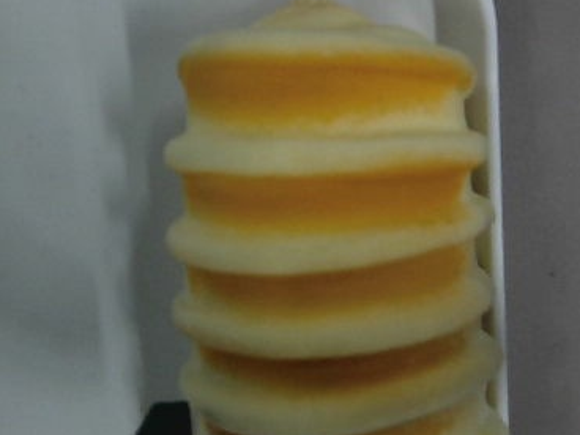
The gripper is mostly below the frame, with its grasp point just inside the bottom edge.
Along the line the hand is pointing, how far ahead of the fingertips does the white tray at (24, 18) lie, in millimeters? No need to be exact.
around 9 mm
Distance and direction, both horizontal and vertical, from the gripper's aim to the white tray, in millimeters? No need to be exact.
left by 84 mm and up by 86 mm
